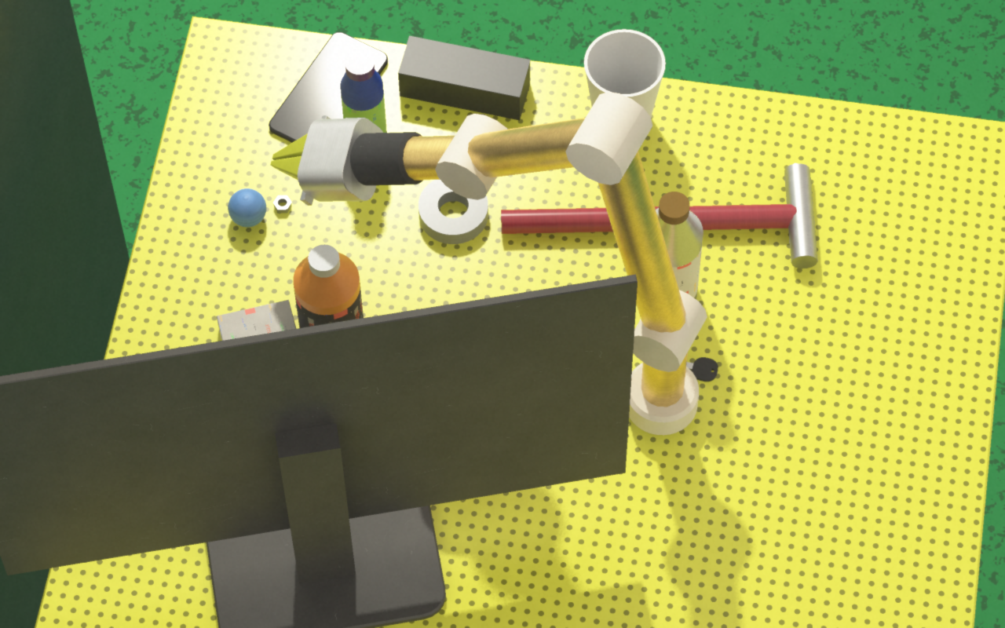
depth to the point at (867, 421) (feet) = 9.7
camera depth of the monitor near (317, 448) (feet) = 8.7
the point at (218, 328) z-depth (feet) = 9.9
estimated depth of the bottle near (327, 288) (feet) = 9.6
